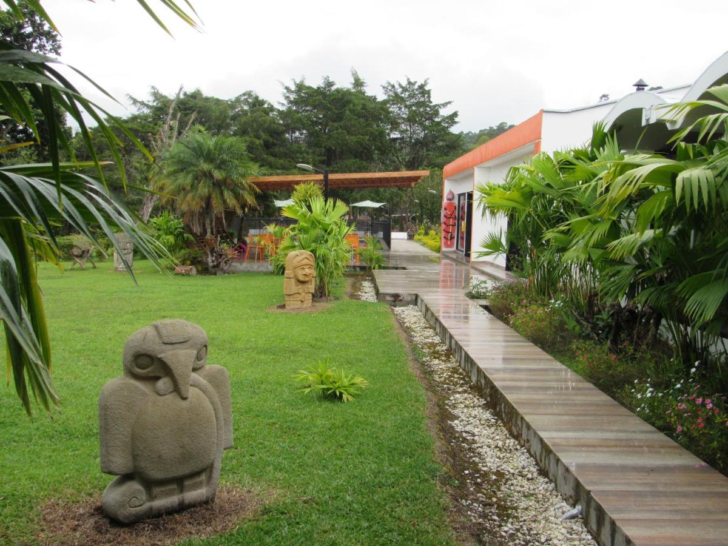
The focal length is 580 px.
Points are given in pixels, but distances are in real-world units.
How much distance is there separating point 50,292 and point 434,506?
10.8m

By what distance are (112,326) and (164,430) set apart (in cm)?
615

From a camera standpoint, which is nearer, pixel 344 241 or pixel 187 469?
pixel 187 469

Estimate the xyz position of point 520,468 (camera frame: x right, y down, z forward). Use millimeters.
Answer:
(1083, 1357, 4000)

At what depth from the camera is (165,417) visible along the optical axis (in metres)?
2.78

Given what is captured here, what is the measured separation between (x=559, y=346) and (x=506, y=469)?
3336 millimetres

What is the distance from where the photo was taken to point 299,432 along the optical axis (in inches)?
168

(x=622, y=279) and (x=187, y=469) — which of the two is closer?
(x=187, y=469)

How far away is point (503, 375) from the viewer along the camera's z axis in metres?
5.46

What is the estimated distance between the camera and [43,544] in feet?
8.86

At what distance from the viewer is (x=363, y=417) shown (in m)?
4.64

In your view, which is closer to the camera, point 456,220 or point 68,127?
point 68,127

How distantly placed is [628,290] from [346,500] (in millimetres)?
3584

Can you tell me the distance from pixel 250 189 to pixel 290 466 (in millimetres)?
14974

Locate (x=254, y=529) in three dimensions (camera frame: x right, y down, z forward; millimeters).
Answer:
(-551, 1292, 2900)

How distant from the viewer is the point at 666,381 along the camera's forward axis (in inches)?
186

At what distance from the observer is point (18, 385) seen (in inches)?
72.6

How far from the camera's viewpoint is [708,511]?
9.52ft

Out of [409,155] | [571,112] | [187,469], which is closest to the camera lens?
[187,469]

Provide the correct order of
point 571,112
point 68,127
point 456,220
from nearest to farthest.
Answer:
point 571,112
point 68,127
point 456,220

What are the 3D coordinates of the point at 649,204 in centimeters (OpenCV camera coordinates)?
(179, -43, 362)

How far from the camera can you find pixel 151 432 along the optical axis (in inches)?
108

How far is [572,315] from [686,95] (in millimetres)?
2923
